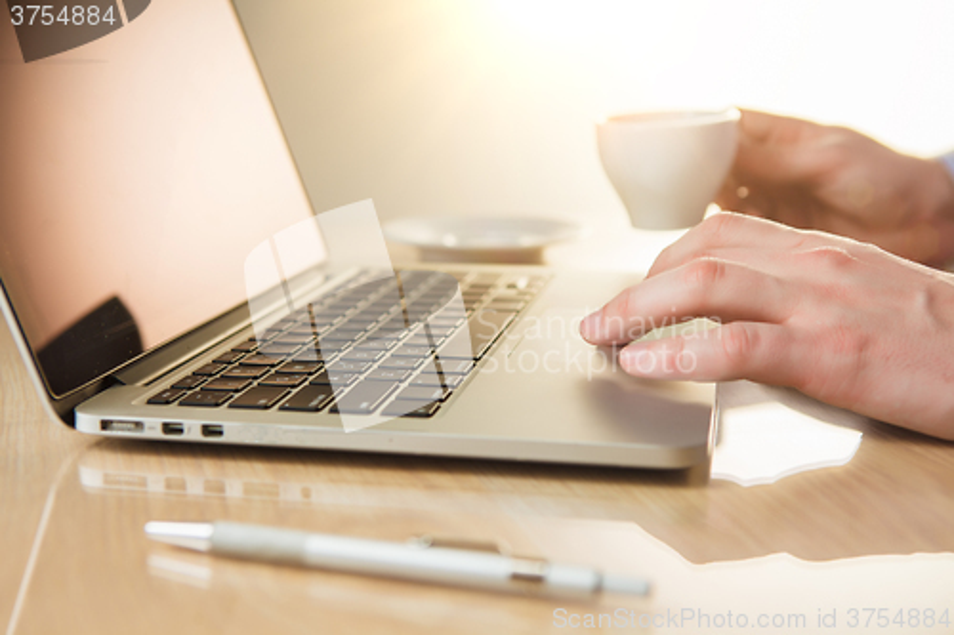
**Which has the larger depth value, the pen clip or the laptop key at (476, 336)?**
The laptop key.

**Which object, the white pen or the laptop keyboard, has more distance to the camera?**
The laptop keyboard.

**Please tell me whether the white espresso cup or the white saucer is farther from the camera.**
The white saucer.

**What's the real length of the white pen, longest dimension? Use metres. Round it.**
0.15 meters.

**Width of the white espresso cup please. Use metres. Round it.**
0.08 meters.

